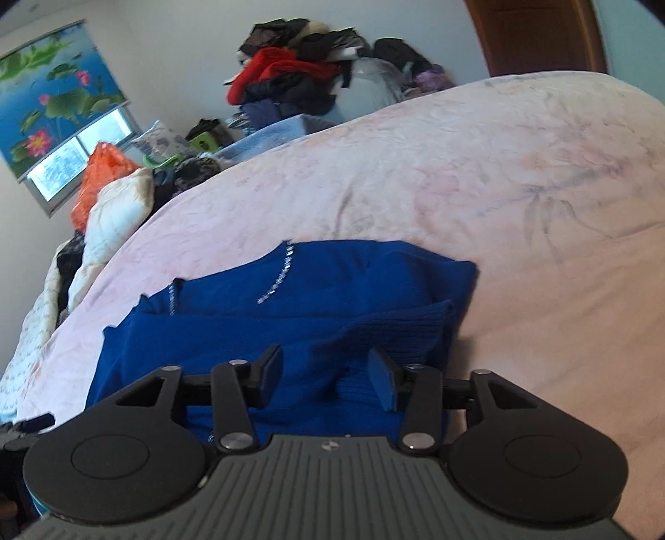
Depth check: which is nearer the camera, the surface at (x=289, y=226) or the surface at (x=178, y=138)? The surface at (x=289, y=226)
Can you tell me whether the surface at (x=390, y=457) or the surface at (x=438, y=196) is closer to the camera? The surface at (x=390, y=457)
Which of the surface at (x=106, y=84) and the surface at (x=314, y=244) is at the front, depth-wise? The surface at (x=314, y=244)
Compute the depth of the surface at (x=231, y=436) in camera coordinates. 5.7 cm
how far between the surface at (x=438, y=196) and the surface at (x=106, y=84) 295.1 cm
